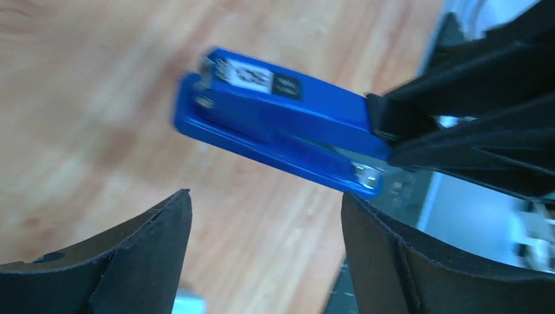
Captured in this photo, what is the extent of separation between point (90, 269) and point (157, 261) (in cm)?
4.0

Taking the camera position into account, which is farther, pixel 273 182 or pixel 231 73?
pixel 273 182

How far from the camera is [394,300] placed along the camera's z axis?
8.8cm

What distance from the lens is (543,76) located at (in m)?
0.161

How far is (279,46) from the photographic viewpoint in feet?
1.031

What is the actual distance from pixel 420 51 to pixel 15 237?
0.517m

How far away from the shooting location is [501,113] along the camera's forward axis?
14.1cm

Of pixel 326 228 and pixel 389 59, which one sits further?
pixel 389 59

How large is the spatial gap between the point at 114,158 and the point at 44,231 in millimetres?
61

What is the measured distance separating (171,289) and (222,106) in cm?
7.5

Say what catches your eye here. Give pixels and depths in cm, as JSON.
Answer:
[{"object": "stapler", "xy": [282, 120], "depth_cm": 14.6}]

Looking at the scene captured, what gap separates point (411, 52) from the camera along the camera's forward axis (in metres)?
0.467

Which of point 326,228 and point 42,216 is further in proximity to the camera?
point 326,228

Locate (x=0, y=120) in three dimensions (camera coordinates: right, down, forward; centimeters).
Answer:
(-16.3, -2.1, 18.2)

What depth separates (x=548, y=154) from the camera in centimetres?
15.2

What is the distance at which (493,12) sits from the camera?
658 millimetres

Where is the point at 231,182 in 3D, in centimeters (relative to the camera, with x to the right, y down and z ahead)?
(-4.0, 2.3, 27.8)

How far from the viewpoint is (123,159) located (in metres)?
0.224
